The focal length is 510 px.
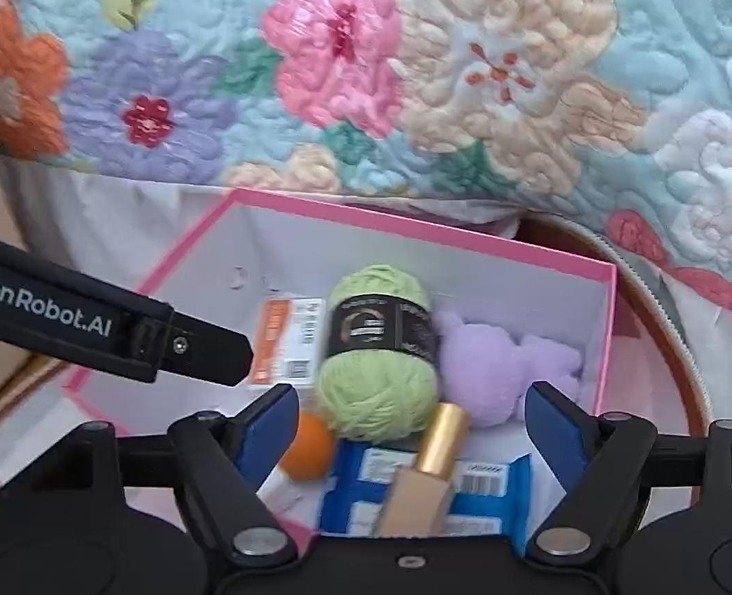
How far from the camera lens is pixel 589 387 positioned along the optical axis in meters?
0.276

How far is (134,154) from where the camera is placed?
1.324 ft

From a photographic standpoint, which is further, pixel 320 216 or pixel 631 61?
pixel 320 216

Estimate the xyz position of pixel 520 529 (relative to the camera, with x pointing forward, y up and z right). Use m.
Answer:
(0.270, -0.138, 0.088)

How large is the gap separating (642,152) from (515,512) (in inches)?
8.41

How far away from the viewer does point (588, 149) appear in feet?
0.799

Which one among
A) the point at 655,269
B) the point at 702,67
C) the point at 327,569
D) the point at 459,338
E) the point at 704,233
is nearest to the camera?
the point at 327,569

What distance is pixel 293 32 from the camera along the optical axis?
1.163ft

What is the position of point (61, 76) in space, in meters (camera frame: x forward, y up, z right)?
(0.356, 0.184, -0.268)

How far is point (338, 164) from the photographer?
386 millimetres

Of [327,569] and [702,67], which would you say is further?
[702,67]

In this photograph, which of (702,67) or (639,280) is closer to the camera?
(702,67)

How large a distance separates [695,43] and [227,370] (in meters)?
0.225

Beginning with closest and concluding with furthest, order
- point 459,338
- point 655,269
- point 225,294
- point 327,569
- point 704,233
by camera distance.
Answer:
1. point 327,569
2. point 704,233
3. point 655,269
4. point 459,338
5. point 225,294

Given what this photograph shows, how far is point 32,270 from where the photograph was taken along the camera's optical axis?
3.45 inches

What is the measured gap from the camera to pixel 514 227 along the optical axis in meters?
0.364

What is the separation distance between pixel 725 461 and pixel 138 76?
0.440 metres

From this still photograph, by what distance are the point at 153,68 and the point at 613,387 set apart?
42.6 centimetres

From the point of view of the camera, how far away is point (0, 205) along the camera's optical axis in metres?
0.363

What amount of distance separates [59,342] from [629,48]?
23.6 centimetres

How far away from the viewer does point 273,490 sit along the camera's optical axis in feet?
0.996

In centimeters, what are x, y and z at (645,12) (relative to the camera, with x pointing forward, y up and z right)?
(17.1, 12.3, 11.8)

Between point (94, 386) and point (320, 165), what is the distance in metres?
0.235
